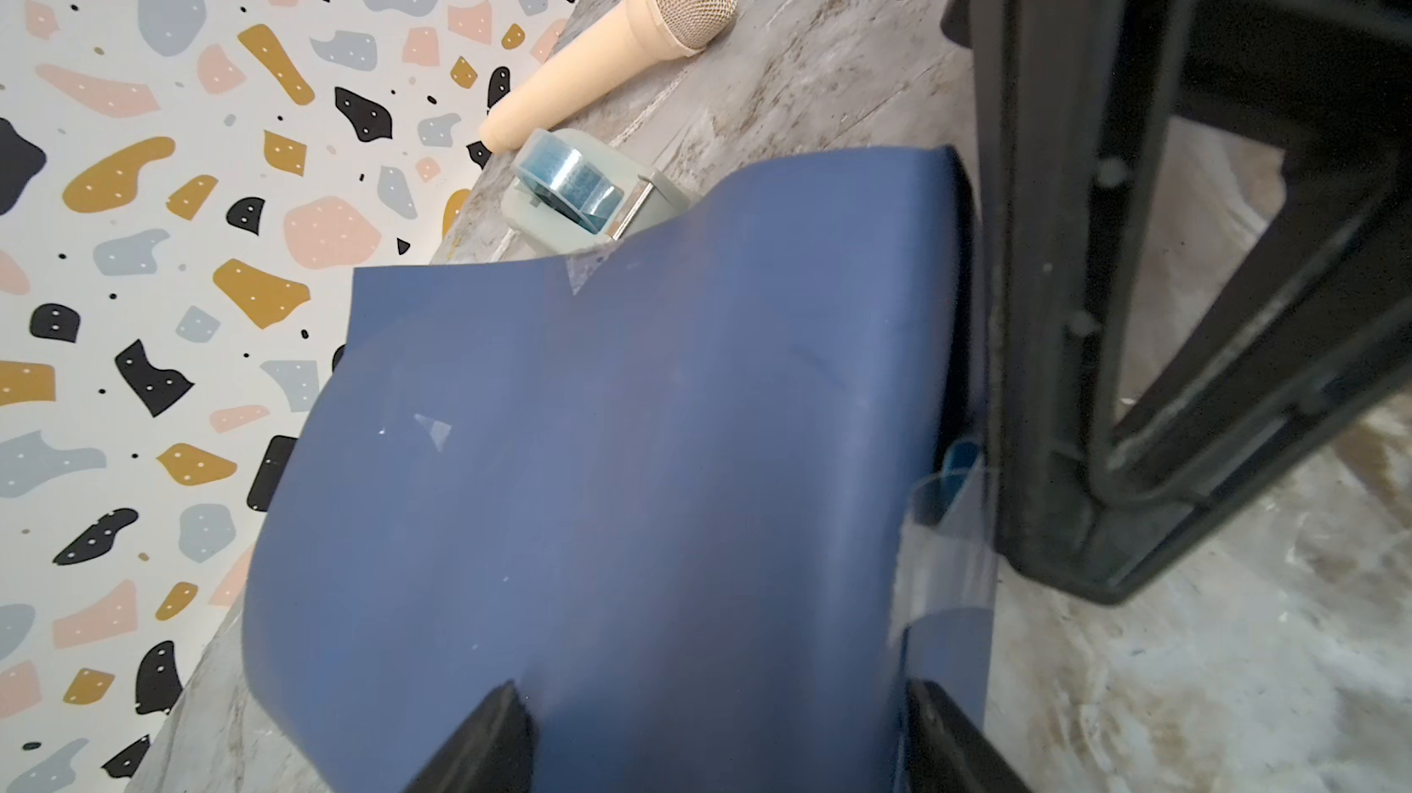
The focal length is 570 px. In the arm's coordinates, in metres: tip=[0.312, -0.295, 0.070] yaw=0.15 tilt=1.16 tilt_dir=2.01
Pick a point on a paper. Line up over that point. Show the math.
Paper: at (624, 478)
Going straight down, the gripper lands at: (717, 730)
Offset right in the image ≈ -0.008 m
Offset up in the image ≈ 0.038 m
Image right, in the arm's axes = (cos(yaw), sin(yaw)) = (cos(0.15), sin(0.15)) = (0.989, 0.149)
Image up, in the arm's axes = (-sin(yaw), cos(yaw)) = (-0.149, 0.989)
Move = offset right * image right + offset up * image up = -0.008 * (0.989, 0.149) + 0.038 * (-0.149, 0.989) = (-0.014, 0.036) m
Target = tip + move = (0.312, -0.295) + (-0.014, 0.036) = (0.298, -0.259) m
Distance to move = sqrt((-0.014)^2 + 0.036^2) = 0.039 m
Lined up already (within 0.02 m)? 0.039 >= 0.02, so no
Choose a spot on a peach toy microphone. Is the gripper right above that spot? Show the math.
Peach toy microphone: at (624, 49)
Going straight down, the gripper lands at: (717, 730)
Offset right in the image ≈ -0.079 m
Offset up in the image ≈ 0.342 m
Image right, in the arm's axes = (cos(yaw), sin(yaw)) = (cos(0.15), sin(0.15)) = (0.989, 0.149)
Image up, in the arm's axes = (-sin(yaw), cos(yaw)) = (-0.149, 0.989)
Move = offset right * image right + offset up * image up = -0.079 * (0.989, 0.149) + 0.342 * (-0.149, 0.989) = (-0.129, 0.326) m
Target = tip + move = (0.312, -0.295) + (-0.129, 0.326) = (0.183, 0.031) m
Distance to move = sqrt((-0.129)^2 + 0.326^2) = 0.351 m
Lined up (within 0.02 m)? 0.351 >= 0.02, so no
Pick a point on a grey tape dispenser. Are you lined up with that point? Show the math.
Grey tape dispenser: at (577, 202)
Going straight down, the gripper lands at: (717, 730)
Offset right in the image ≈ -0.078 m
Offset up in the image ≈ 0.195 m
Image right, in the arm's axes = (cos(yaw), sin(yaw)) = (cos(0.15), sin(0.15)) = (0.989, 0.149)
Image up, in the arm's axes = (-sin(yaw), cos(yaw)) = (-0.149, 0.989)
Move = offset right * image right + offset up * image up = -0.078 * (0.989, 0.149) + 0.195 * (-0.149, 0.989) = (-0.106, 0.181) m
Target = tip + move = (0.312, -0.295) + (-0.106, 0.181) = (0.206, -0.114) m
Distance to move = sqrt((-0.106)^2 + 0.181^2) = 0.210 m
Lined up (within 0.02 m)? 0.210 >= 0.02, so no
